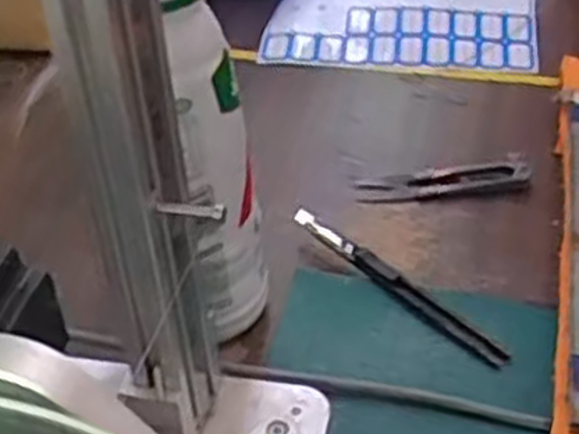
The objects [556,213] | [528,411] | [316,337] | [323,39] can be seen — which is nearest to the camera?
[528,411]

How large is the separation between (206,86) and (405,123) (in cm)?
25.9

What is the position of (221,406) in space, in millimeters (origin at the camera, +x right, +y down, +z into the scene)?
(-30, 84, 422)

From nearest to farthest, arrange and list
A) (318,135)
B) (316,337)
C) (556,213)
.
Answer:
(316,337), (556,213), (318,135)

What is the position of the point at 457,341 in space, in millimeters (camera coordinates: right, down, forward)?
(83, 62, 466)

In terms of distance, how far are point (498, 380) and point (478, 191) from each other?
0.15m

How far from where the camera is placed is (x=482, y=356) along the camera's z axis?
1.507 feet

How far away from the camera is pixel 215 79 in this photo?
394mm

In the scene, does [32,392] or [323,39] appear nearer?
[32,392]

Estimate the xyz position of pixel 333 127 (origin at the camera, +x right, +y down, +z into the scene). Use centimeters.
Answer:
(2.9, -5.8, 62.1)

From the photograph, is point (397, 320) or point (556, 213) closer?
point (397, 320)

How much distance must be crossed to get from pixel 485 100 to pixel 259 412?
311 mm

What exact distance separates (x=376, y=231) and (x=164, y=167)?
0.764 ft

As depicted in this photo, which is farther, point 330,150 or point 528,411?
point 330,150

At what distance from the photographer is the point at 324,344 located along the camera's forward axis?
0.47m

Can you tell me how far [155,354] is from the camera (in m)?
0.37

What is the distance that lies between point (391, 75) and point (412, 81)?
16 mm

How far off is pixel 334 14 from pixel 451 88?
10.8cm

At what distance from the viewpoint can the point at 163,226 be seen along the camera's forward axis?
0.34 meters

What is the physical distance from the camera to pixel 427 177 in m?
0.57

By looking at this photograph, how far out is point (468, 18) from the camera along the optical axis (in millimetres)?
686

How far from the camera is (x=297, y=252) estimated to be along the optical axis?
1.771 feet

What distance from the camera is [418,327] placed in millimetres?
476
